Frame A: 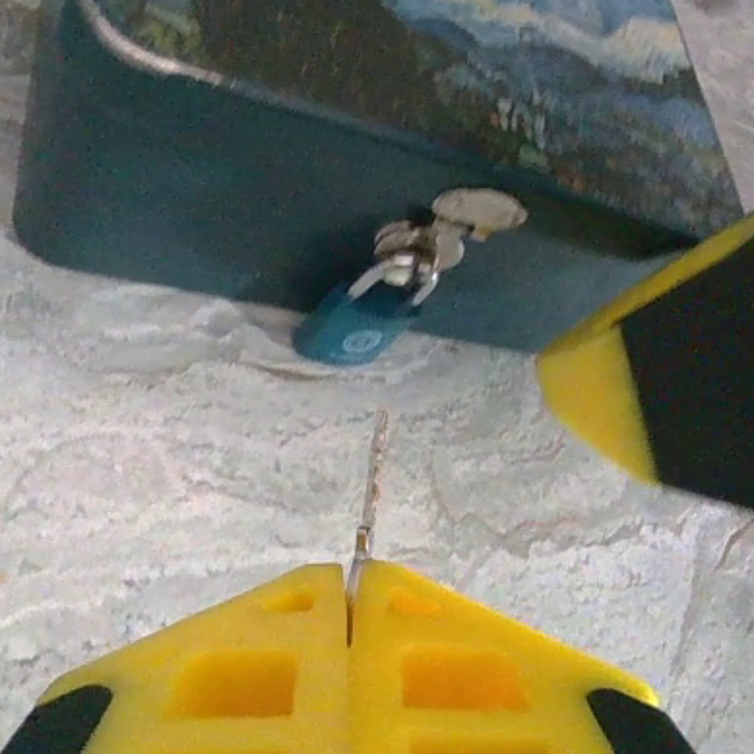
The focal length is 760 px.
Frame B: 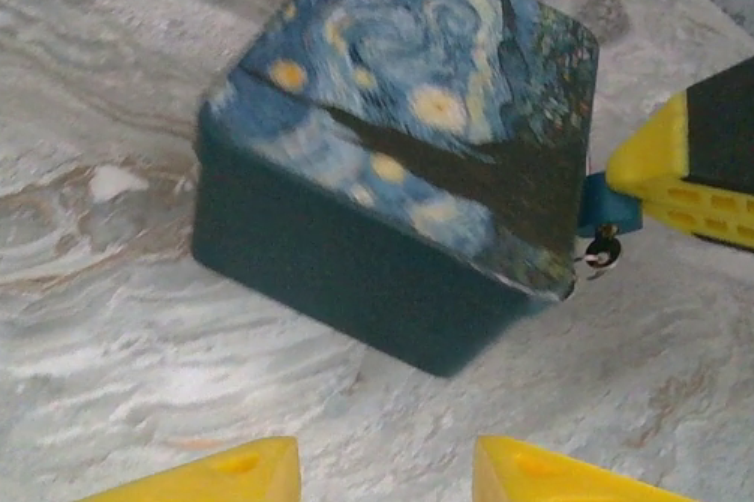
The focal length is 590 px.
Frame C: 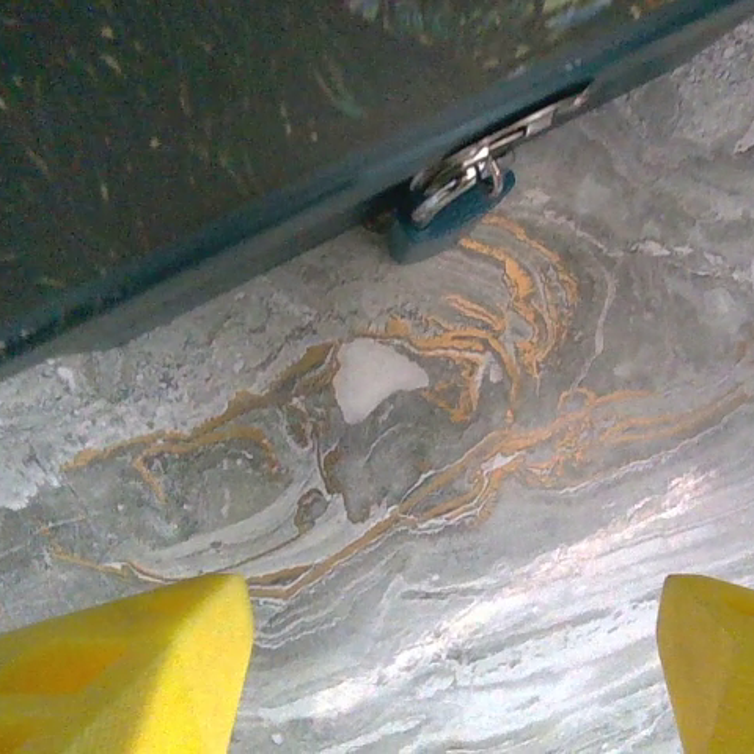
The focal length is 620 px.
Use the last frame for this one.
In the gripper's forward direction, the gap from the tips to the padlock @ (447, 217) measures 5 cm.
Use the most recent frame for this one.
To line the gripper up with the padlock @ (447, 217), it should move 0 cm to the left and 5 cm up.
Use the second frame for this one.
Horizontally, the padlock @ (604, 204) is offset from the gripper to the right.
